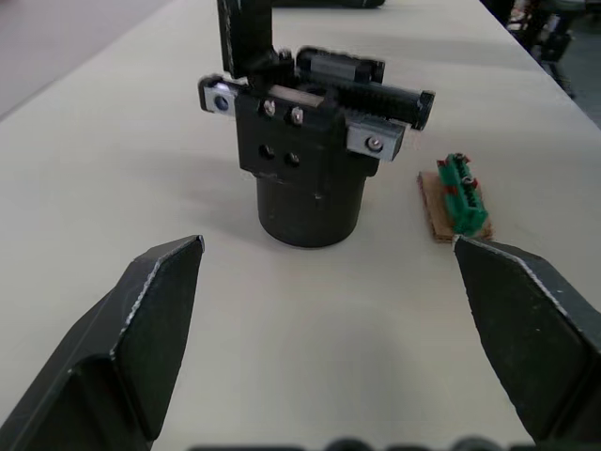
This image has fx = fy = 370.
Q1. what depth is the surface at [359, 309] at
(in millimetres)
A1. 140 millimetres.

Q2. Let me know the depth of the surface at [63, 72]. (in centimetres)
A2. 30.0 centimetres.

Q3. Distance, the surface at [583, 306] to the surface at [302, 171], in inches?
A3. 3.5 inches.

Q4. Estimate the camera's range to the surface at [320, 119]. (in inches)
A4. 4.6 inches.

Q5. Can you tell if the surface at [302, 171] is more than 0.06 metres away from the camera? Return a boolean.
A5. True

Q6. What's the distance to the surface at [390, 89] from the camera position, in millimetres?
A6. 139 millimetres.

